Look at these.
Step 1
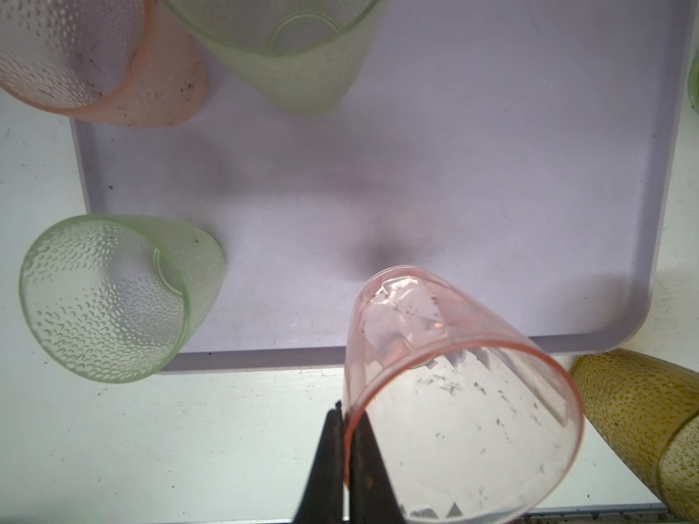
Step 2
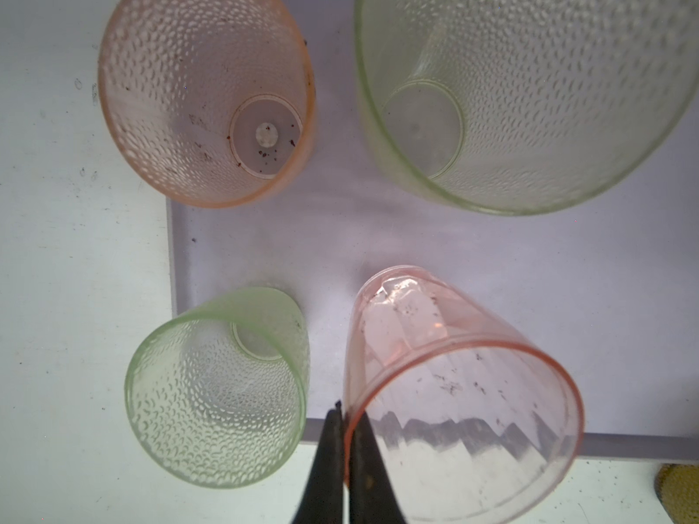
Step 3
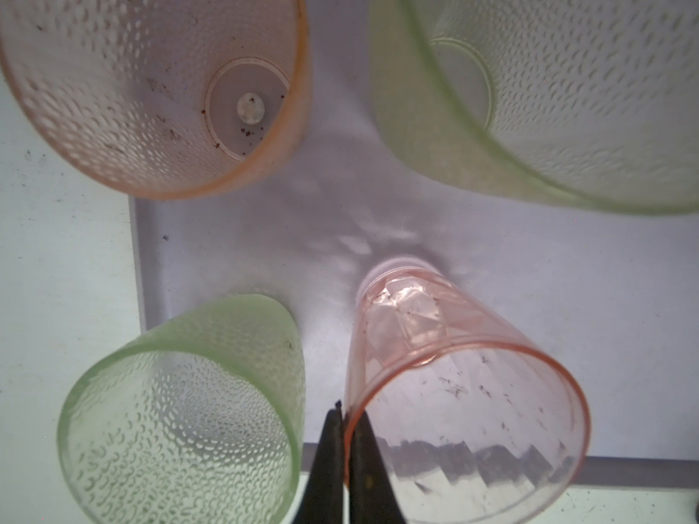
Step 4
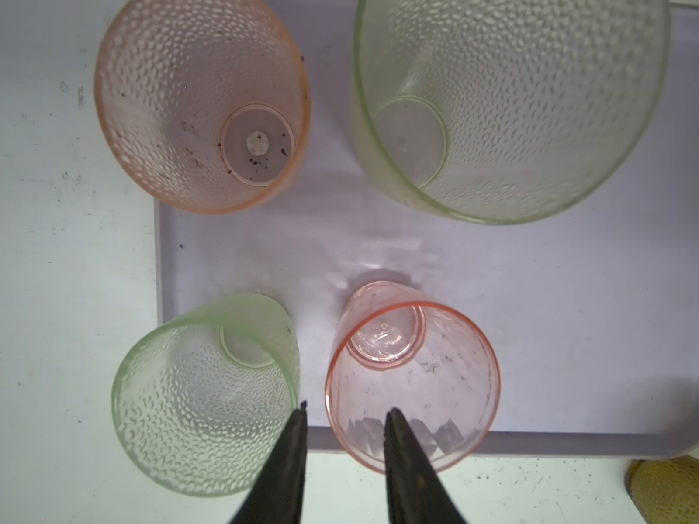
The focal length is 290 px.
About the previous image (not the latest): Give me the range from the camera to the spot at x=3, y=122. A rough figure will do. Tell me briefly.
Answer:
Maybe 142 mm.
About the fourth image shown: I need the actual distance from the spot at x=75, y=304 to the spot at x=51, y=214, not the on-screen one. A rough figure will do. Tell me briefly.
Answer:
Roughly 54 mm.
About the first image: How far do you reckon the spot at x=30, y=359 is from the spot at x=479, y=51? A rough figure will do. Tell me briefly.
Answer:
Approximately 375 mm.
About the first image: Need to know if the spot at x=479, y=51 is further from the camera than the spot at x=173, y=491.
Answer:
No.
